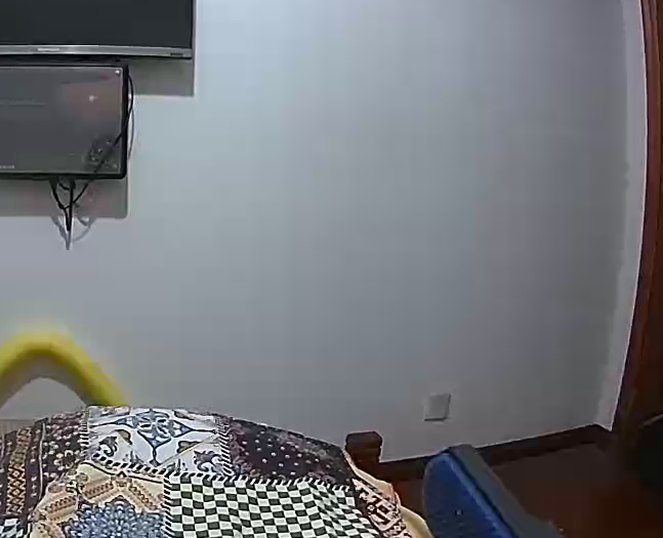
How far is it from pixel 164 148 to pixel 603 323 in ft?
5.783

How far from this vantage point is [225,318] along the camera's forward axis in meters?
1.703

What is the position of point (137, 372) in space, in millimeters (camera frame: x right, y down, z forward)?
(-515, 281, 1627)

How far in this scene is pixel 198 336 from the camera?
1680 mm

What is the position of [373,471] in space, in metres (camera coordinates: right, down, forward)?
(0.094, 0.389, 1.188)

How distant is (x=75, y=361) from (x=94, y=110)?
653 mm

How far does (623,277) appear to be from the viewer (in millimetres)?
2296

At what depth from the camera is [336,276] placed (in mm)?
1815

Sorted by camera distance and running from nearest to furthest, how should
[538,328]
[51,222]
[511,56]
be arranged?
1. [51,222]
2. [511,56]
3. [538,328]

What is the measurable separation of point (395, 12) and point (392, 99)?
0.266 meters

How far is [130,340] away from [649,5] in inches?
86.42

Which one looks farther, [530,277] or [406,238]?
[530,277]

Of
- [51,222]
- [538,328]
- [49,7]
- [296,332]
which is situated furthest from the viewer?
[538,328]

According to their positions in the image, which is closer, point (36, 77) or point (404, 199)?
point (36, 77)

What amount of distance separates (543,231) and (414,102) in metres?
0.662

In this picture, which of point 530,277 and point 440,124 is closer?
point 440,124

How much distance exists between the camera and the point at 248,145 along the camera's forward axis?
5.425 ft

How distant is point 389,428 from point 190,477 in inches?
51.22

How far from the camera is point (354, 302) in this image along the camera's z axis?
6.081ft

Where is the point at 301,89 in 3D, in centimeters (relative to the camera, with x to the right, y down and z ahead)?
(-6.9, -49.0, 168.9)

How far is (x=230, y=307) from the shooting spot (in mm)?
1703

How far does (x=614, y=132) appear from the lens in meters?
2.197

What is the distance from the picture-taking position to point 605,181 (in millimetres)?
2204
